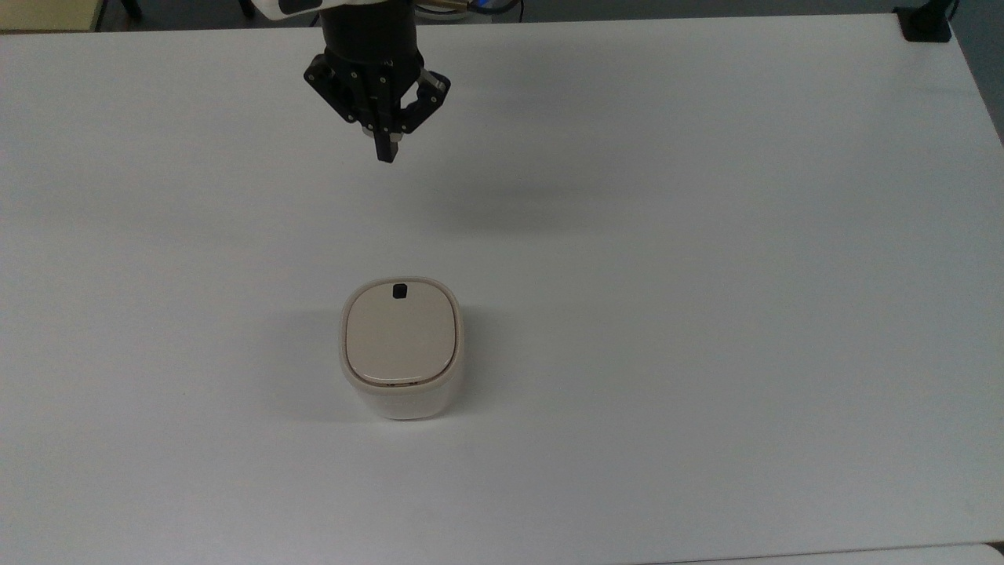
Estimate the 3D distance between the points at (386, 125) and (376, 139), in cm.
2.3
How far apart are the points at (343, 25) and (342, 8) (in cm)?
1.2
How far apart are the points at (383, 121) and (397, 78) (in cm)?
5.3
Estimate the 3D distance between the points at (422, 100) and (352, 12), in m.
0.10
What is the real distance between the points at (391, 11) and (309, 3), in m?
0.06
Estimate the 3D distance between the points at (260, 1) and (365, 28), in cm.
8.0
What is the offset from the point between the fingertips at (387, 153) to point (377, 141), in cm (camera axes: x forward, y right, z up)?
-2.5, -0.5, 0.6
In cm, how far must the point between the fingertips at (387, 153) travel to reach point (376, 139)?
2.9
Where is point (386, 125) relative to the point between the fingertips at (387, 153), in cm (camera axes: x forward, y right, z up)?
-4.5, 0.6, 1.6
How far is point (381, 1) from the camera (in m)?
0.53
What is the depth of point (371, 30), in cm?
52.7
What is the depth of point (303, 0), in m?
0.48
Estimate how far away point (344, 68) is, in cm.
58.9
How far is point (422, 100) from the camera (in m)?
0.60
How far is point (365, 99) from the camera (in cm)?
60.4
